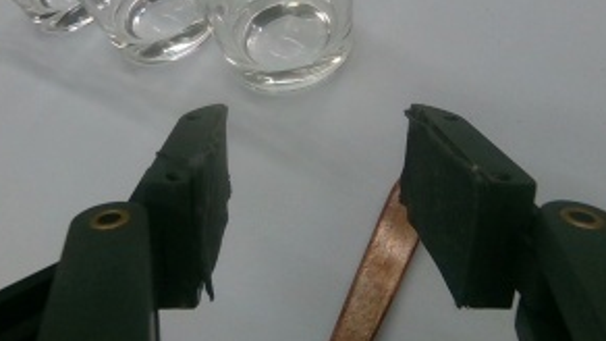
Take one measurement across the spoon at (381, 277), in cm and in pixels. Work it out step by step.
Real size ≈ 1.4 cm
Opposite edges: (360, 268), (400, 285)
Apparent size = √((400 - 360)² + (285 - 268)²) = 43 px
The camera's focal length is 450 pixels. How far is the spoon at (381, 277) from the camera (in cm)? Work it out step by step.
Distance = focal length × real size / apparent size = 450 × 1.4 / 43 = 14.7 cm
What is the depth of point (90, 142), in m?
0.216
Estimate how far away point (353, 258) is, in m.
0.162
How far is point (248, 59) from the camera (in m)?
0.195
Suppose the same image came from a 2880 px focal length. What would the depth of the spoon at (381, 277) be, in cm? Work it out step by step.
Distance = focal length × real size / apparent size = 2880 × 1.4 / 43 = 93.8 cm
